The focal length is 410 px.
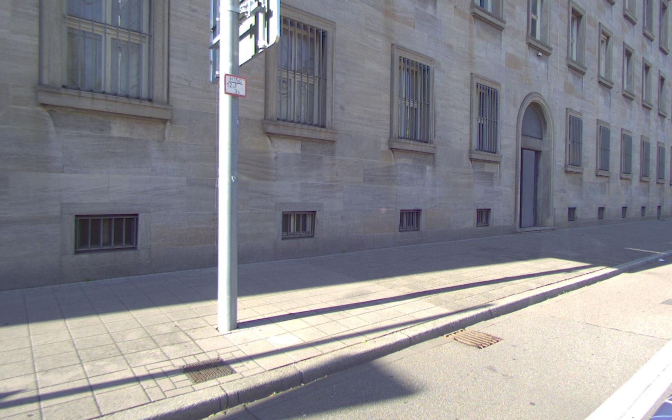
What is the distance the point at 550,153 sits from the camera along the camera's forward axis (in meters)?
15.2

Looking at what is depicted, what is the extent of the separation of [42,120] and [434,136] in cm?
827

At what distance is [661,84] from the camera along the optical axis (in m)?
24.0

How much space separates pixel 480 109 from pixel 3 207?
11145 millimetres

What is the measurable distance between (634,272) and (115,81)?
395 inches

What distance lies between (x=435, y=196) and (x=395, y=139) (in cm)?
213

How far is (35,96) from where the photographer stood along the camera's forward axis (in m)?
5.49

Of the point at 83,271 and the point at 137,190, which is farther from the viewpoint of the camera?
the point at 137,190

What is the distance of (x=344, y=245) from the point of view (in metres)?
8.92

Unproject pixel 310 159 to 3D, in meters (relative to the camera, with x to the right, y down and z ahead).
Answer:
(-0.50, -0.98, 8.31)

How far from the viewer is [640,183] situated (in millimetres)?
21871

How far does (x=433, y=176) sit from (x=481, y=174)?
2320 millimetres

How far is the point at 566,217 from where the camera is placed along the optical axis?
52.4 ft

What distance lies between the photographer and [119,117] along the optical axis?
613cm

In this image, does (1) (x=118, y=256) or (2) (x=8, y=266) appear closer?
(2) (x=8, y=266)

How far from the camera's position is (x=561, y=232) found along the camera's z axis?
14090mm

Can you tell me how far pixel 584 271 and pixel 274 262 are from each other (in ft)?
19.2

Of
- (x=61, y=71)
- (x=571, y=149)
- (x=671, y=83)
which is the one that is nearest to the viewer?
(x=61, y=71)

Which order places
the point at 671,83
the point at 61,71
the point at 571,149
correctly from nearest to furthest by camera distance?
the point at 61,71, the point at 571,149, the point at 671,83

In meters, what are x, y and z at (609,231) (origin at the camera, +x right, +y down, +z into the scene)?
(10.06, 0.77, 14.89)

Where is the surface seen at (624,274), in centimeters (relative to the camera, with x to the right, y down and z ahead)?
(580, 125, 816)

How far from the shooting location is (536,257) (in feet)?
29.9

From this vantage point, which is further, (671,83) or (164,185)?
(671,83)
